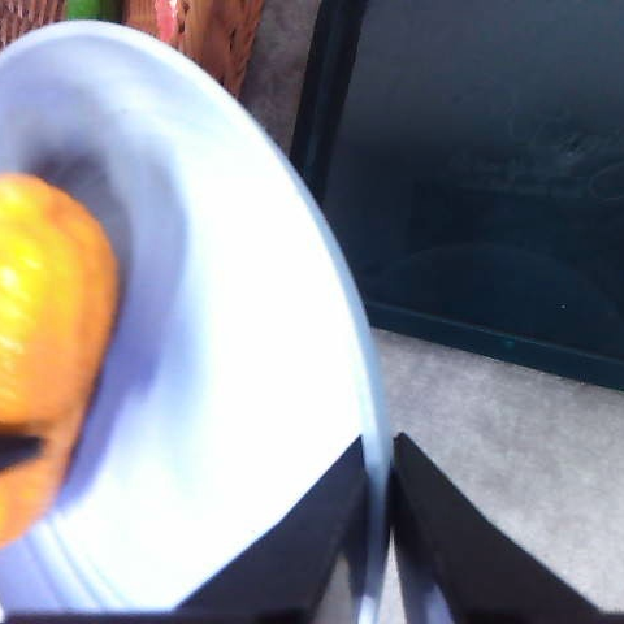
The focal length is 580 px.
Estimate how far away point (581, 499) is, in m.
0.209
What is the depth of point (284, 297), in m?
0.136
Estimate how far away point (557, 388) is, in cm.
21.7
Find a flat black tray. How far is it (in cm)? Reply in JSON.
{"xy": [577, 182], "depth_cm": 21.6}
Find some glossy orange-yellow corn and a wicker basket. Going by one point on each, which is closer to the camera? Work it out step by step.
Glossy orange-yellow corn: pixel (20, 325), depth ~ 14.8 cm
Wicker basket: pixel (212, 34), depth ~ 26.9 cm
Comparison: 14.8 < 26.9
Closer to the camera: glossy orange-yellow corn
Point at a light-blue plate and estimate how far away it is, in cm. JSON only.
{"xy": [238, 390], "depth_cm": 14.9}
